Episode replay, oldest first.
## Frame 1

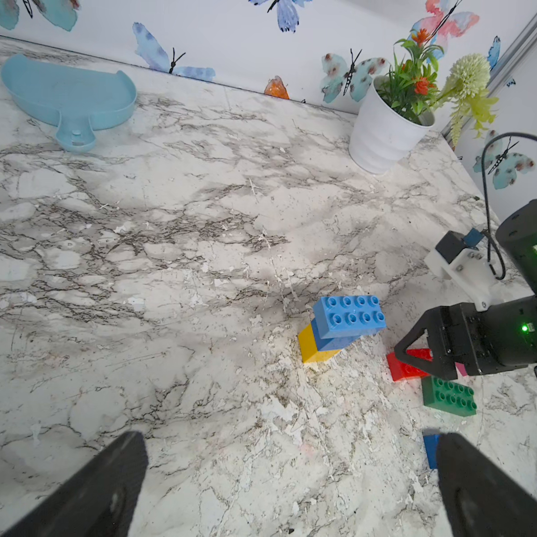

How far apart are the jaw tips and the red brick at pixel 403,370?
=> 30.3cm
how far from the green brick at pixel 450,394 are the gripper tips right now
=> 34.2cm
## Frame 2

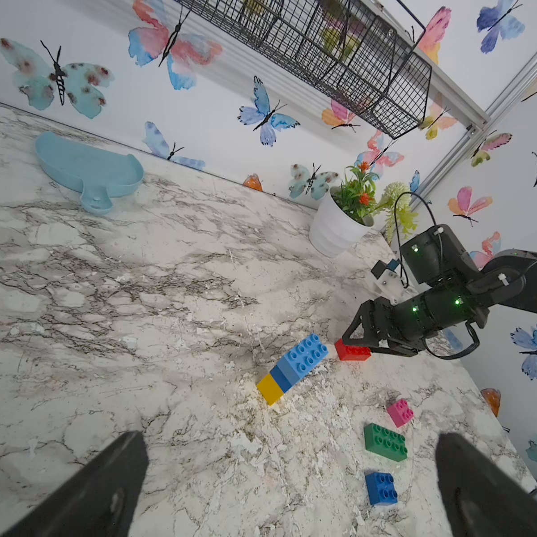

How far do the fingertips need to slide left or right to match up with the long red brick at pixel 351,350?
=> right by 11.0cm
